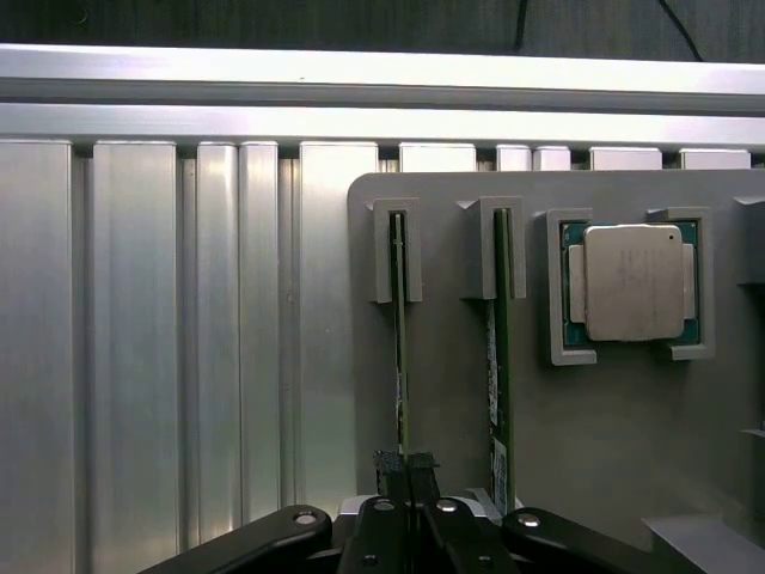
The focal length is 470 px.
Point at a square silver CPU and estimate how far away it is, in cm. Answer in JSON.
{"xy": [632, 284], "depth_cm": 17.3}
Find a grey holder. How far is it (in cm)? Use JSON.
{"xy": [454, 396], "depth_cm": 18.2}
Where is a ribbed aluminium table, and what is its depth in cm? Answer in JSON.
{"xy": [145, 336], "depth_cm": 18.2}
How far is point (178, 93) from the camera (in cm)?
18.6
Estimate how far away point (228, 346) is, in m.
0.185
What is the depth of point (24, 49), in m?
0.180
